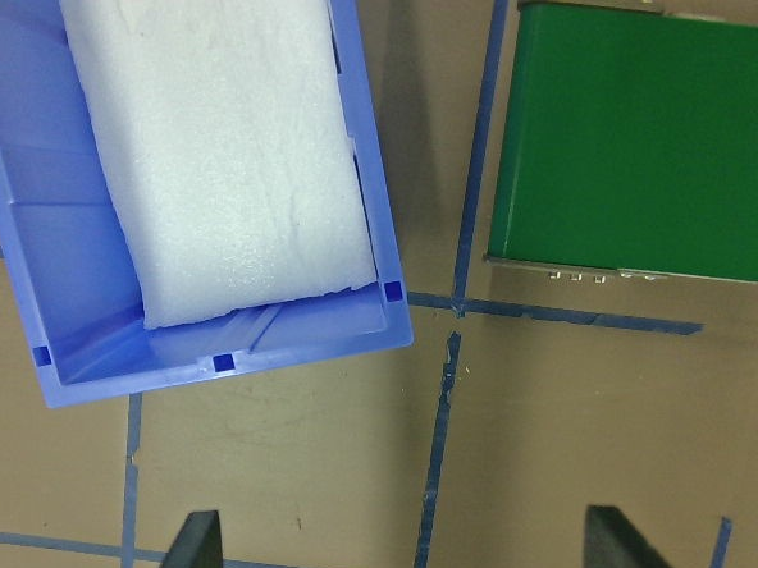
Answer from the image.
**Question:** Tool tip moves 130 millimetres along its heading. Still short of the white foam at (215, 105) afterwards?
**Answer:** yep

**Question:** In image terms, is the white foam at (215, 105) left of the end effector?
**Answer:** yep

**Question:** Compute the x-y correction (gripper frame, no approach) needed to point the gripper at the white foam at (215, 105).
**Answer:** left by 105 millimetres; up by 166 millimetres

